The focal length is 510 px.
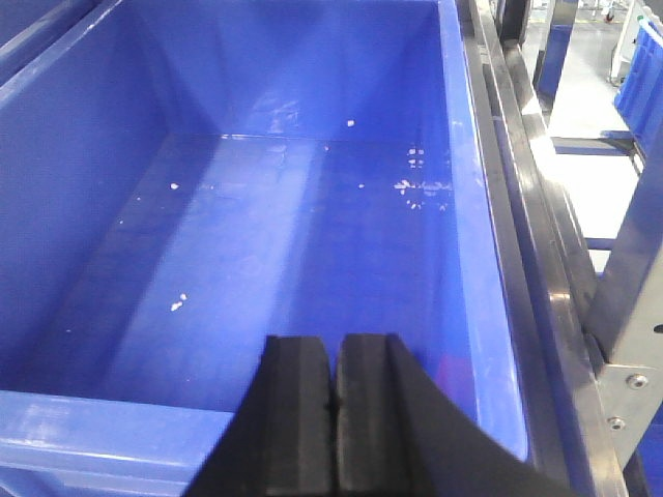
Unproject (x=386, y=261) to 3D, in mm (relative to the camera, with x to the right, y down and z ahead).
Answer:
(53, 28, 483)

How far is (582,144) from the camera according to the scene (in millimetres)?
1009

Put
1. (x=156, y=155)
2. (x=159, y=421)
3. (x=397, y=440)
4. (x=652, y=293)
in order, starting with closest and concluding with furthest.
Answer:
(x=397, y=440) < (x=159, y=421) < (x=652, y=293) < (x=156, y=155)

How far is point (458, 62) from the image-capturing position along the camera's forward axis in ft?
1.334

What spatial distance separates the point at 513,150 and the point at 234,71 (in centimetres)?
32.9

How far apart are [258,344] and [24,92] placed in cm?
26.5

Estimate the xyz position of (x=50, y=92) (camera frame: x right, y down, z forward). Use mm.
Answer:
(-229, -114, 420)

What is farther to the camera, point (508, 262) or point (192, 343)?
point (508, 262)

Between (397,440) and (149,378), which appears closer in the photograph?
(397,440)

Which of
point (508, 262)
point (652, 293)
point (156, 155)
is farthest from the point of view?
point (156, 155)

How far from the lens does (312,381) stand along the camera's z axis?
0.094 metres

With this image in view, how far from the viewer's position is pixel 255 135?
0.632 m

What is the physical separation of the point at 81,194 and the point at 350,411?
0.447 meters

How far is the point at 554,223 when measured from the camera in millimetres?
508

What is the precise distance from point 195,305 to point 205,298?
0.011 m

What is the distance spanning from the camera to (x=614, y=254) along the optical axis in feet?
1.140

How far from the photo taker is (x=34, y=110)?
403 mm

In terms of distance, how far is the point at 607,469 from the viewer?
1.058 ft

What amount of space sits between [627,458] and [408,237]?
0.833 feet

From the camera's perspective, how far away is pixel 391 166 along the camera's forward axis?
1.933 ft

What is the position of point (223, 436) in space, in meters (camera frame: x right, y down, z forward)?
(-0.017, 0.033, 0.082)

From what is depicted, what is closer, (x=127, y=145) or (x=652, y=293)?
(x=652, y=293)

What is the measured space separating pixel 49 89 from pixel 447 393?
0.386 meters
